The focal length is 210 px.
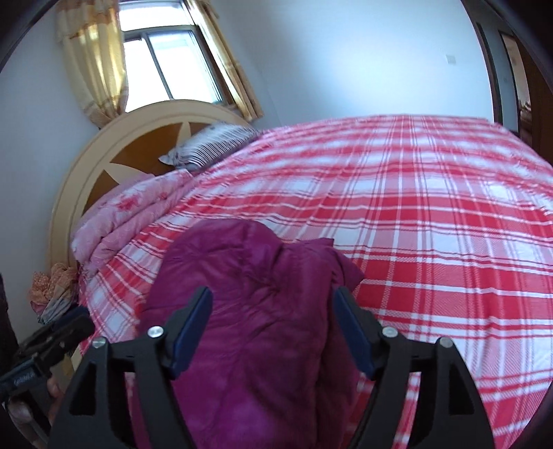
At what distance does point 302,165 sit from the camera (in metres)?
0.602

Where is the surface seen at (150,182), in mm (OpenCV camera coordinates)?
(-453, -205, 700)

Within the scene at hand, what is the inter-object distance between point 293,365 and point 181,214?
60.2cm

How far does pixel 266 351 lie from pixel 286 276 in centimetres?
7.2

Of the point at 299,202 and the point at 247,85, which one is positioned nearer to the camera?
the point at 299,202

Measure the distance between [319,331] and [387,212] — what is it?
0.873 feet

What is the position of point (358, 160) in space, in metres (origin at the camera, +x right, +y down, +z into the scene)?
(0.245, -0.208, 0.519)

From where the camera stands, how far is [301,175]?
543 mm

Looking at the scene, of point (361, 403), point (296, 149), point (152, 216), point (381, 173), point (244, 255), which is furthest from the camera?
point (296, 149)

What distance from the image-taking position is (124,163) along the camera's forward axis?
36.50 inches

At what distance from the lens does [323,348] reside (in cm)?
12.9

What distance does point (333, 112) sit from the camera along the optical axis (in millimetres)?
1835

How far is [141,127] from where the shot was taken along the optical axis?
0.959 meters

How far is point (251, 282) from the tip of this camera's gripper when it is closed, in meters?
0.071

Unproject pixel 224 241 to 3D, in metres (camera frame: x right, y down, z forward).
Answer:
(-0.050, 0.006, 0.230)

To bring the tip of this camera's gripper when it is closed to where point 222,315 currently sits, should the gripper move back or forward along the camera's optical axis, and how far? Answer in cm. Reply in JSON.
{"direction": "forward", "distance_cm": 4.1}

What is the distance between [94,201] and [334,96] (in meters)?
2.179

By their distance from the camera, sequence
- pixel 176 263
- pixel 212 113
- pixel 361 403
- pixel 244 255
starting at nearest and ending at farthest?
pixel 361 403 → pixel 244 255 → pixel 176 263 → pixel 212 113

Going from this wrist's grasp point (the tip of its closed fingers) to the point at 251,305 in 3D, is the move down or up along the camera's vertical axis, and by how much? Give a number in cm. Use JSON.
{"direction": "down", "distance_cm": 2.2}

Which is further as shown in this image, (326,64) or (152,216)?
(326,64)

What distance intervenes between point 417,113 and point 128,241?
234.2cm

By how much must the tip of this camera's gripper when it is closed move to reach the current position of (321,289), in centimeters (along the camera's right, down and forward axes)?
(3.8, 0.4, 2.4)

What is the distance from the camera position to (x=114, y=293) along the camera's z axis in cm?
37.8

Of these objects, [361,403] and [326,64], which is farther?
[326,64]

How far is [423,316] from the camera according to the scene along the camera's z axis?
164 millimetres

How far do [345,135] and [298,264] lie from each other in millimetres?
754

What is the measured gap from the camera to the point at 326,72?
1.572 metres
